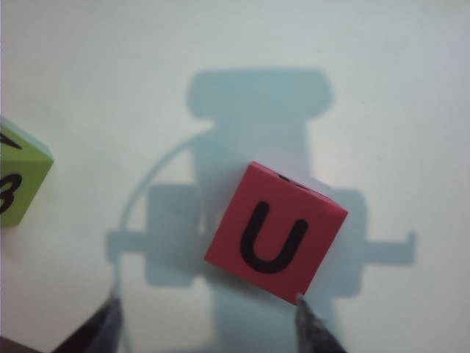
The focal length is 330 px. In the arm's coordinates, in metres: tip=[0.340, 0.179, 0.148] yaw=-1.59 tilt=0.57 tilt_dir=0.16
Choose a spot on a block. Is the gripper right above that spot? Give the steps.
Block: pixel (275, 232)
Spot straight below the gripper: (237, 255)
Error right in the image: about 0.018 m
Error up in the image: about 0.011 m
Image right, in the arm's axes = (cos(yaw), sin(yaw)) = (cos(-1.59), sin(-1.59)) = (-0.019, -1.000)
Image up, in the arm's axes = (-sin(yaw), cos(yaw)) = (1.000, -0.019)
Move = error right * image right + error up * image up = 0.018 * (-0.019, -1.000) + 0.011 * (1.000, -0.019) = (0.011, -0.018) m
Target = tip + move = (0.340, 0.179) + (0.011, -0.018) = (0.351, 0.161) m
Length of the move = sqrt(0.011^2 + (-0.018)^2) = 0.021 m
Lined up (within 0.02 m)? 0.021 >= 0.02, so no
